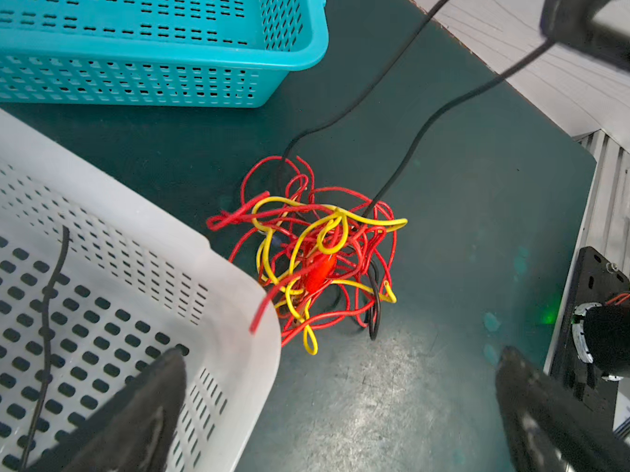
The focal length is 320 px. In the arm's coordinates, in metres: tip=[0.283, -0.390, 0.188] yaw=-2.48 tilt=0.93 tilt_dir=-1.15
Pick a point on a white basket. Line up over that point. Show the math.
White basket: pixel (149, 291)
Spot straight below the gripper: (270, 353)
Error right in the picture ≈ -0.088 m
Error up in the picture ≈ 0.037 m
Picture right, in the arm's axes = (cos(yaw), sin(yaw)) = (cos(-2.48), sin(-2.48)) = (-0.789, -0.614)
Picture up, in the arm's axes = (-sin(yaw), cos(yaw)) = (0.614, -0.789)
Move = error right × picture right + error up × picture up = -0.088 × (-0.789, -0.614) + 0.037 × (0.614, -0.789) = (0.092, 0.025) m
Goal = tip + move = (0.283, -0.390) + (0.092, 0.025) = (0.375, -0.365) m
Length of the move = √(0.092² + 0.025²) = 0.095 m
Already lined up (within 0.02 m)? 0.095 ≥ 0.02, so no
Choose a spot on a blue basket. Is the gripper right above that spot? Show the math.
Blue basket: pixel (102, 10)
Spot straight below the gripper: (270, 353)
Error right in the picture ≈ -0.187 m
Error up in the picture ≈ 0.282 m
Picture right, in the arm's axes = (cos(yaw), sin(yaw)) = (cos(-2.48), sin(-2.48)) = (-0.789, -0.614)
Picture up, in the arm's axes = (-sin(yaw), cos(yaw)) = (0.614, -0.789)
Move = error right × picture right + error up × picture up = -0.187 × (-0.789, -0.614) + 0.282 × (0.614, -0.789) = (0.321, -0.108) m
Goal = tip + move = (0.283, -0.390) + (0.321, -0.108) = (0.604, -0.498) m
Length of the move = √(0.321² + (-0.108)²) = 0.339 m
Lined up (within 0.02 m)? 0.339 ≥ 0.02, so no
